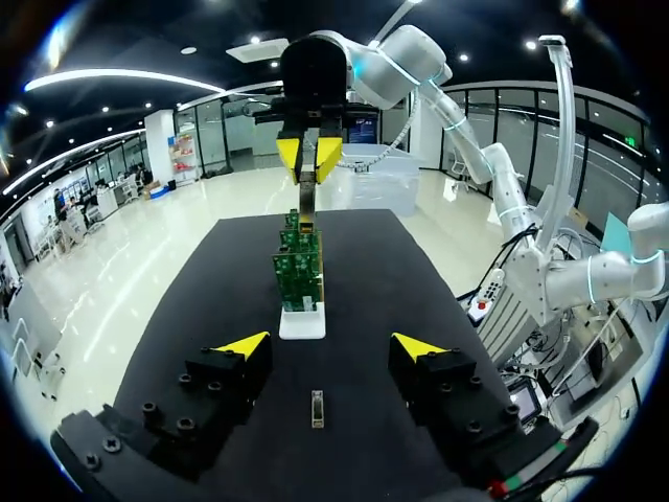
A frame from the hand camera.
What's the z-distance of the optical module at 305,198 from the camera?
=> Roughly 182 millimetres.
In this photo, does the spot at pixel 244,146 lie less than 2000 millimetres from the point the shot was taken from?
=> no
Say which is more distant from the camera: the spot at pixel 331,426 or the spot at pixel 485,266.
=> I think the spot at pixel 485,266.
I wonder if the spot at pixel 174,364 is further away from the camera than the spot at pixel 222,359.
=> yes
How far off is the spot at pixel 395,131 from whoever took this picture?
=> That's 4772 millimetres.
